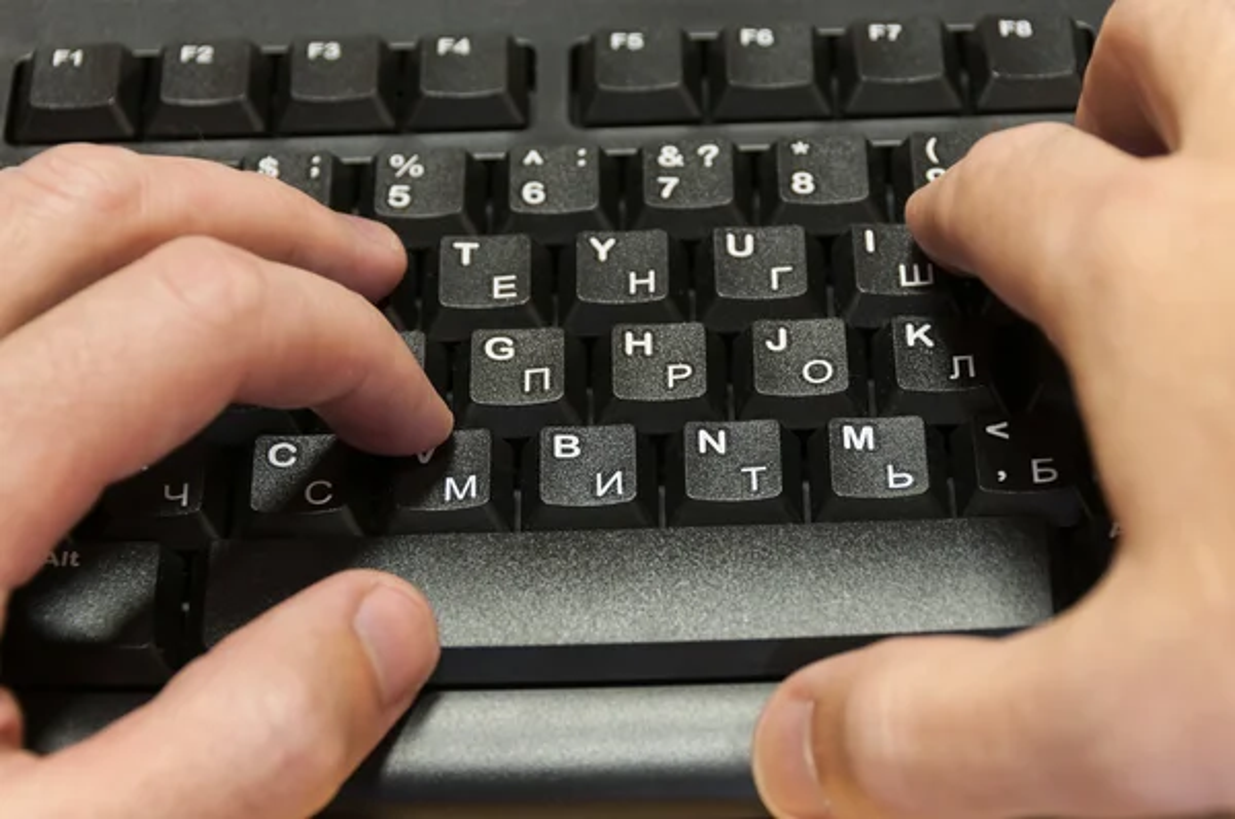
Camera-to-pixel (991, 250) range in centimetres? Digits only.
25.8

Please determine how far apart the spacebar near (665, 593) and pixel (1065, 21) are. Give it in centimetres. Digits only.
10.0

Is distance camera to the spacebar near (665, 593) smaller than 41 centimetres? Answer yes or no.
Yes

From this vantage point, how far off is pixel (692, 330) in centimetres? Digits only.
27.4

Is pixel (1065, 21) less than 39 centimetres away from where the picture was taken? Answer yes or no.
Yes

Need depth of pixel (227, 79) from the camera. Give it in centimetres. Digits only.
29.3

